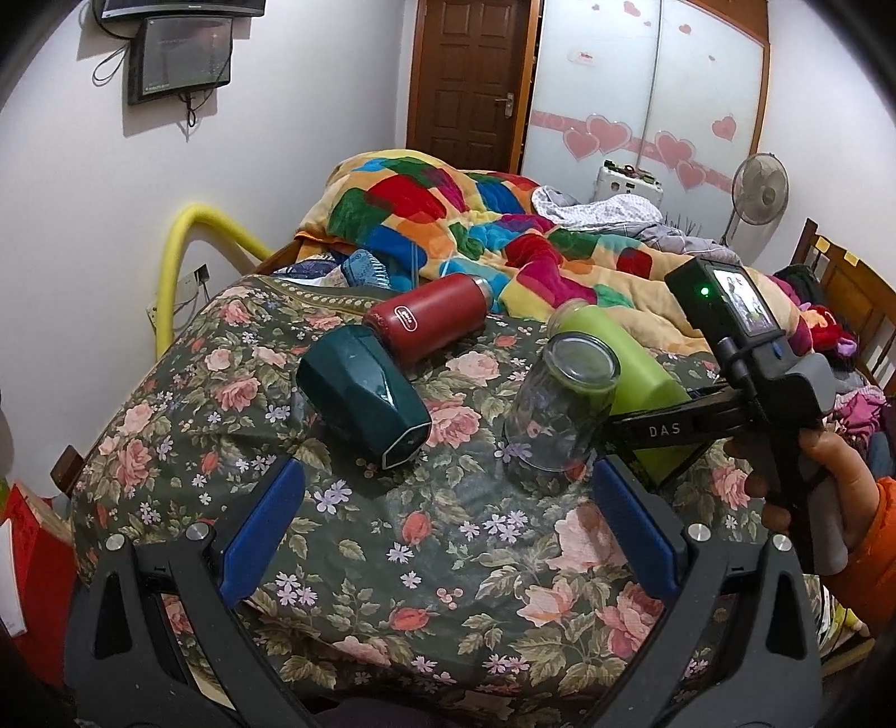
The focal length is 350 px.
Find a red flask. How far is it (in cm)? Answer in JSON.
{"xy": [432, 320], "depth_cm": 29.3}
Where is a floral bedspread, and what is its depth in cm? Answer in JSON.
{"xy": [448, 538], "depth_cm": 20.3}
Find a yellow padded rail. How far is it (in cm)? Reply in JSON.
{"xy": [180, 252], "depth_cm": 85.8}
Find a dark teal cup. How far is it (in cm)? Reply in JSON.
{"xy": [364, 392], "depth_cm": 21.2}
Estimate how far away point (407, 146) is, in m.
2.466
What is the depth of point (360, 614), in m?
0.160
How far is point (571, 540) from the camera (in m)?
0.201
